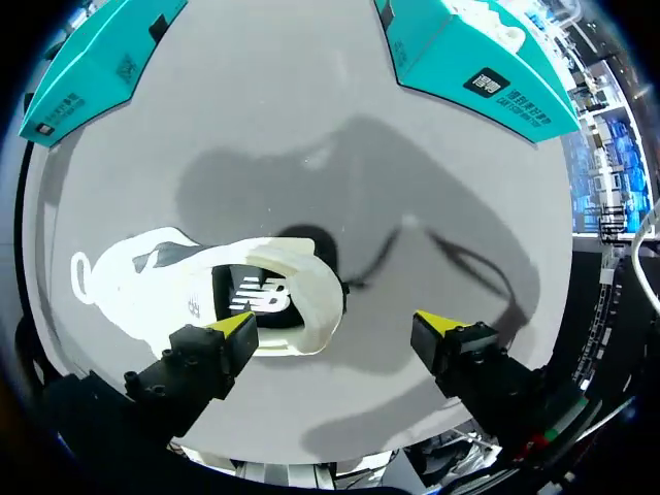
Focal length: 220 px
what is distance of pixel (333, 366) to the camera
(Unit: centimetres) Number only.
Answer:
23.0
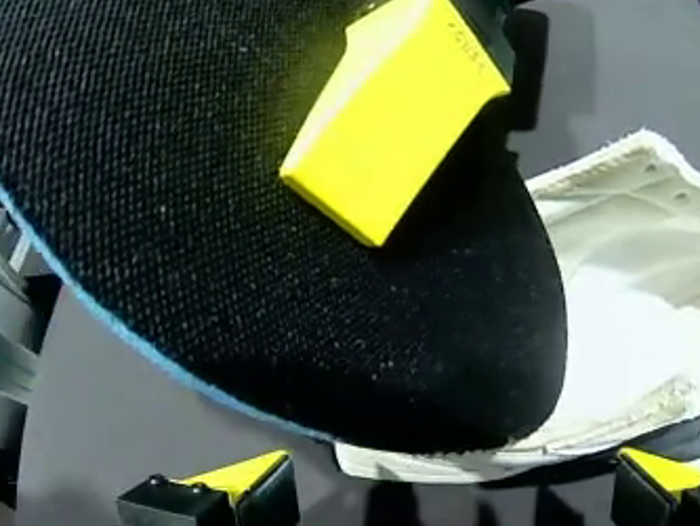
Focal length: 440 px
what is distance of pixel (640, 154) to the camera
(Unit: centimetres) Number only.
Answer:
9.7
